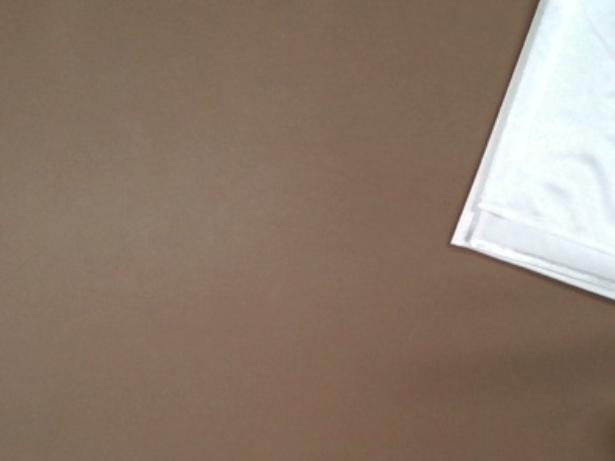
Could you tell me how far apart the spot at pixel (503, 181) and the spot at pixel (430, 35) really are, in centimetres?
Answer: 15.9
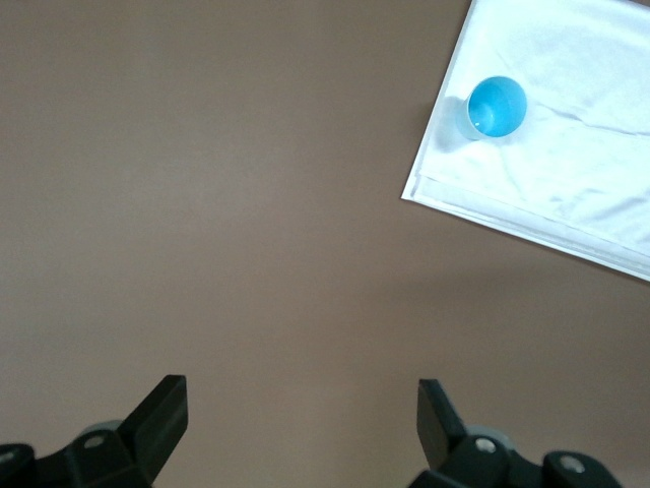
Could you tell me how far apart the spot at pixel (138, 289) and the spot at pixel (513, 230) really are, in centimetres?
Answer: 58.8
